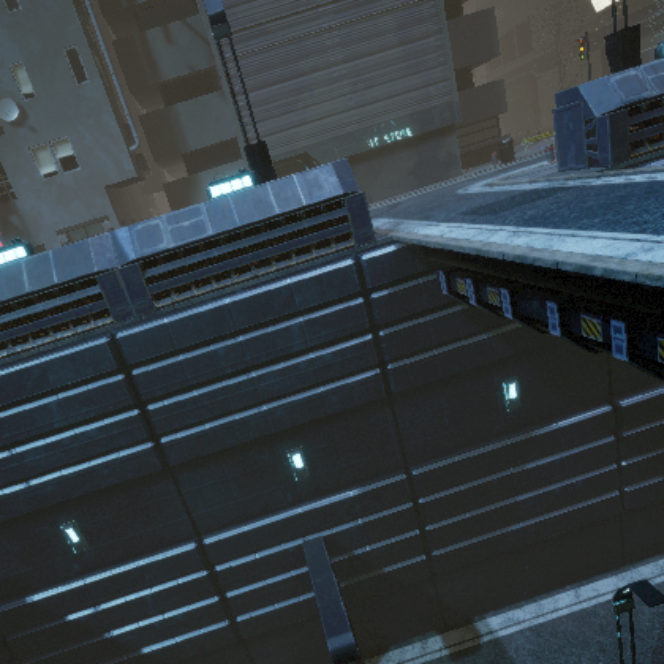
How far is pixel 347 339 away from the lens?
12674mm

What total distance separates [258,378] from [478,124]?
20608 mm

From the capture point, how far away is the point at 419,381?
43.1 feet

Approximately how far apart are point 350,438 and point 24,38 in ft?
67.0

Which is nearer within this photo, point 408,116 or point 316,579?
point 316,579

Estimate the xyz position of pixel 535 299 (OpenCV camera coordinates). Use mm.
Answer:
(3263, -474, 8683)

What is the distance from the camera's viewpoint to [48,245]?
21840 millimetres

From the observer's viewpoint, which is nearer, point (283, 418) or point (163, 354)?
point (163, 354)

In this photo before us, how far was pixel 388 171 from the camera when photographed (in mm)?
23190

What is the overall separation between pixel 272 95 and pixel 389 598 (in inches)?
753

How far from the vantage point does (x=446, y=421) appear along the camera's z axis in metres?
13.8

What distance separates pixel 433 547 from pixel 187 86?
71.6 ft

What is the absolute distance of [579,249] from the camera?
6.98 metres

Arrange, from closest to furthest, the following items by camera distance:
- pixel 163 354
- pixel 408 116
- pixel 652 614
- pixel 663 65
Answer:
pixel 163 354, pixel 663 65, pixel 652 614, pixel 408 116

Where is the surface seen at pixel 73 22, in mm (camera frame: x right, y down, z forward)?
(-10365, -12198, 20374)

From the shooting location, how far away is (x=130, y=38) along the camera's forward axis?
73.0 feet

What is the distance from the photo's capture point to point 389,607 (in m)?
14.9

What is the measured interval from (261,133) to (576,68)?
33476 mm

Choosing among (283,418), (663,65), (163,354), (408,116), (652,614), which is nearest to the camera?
(163,354)

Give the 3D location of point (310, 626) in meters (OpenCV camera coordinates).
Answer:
(-0.66, 8.90, 14.49)

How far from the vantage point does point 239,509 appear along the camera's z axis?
13.1m

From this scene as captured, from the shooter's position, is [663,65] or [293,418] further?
[663,65]

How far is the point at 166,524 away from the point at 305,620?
530 cm
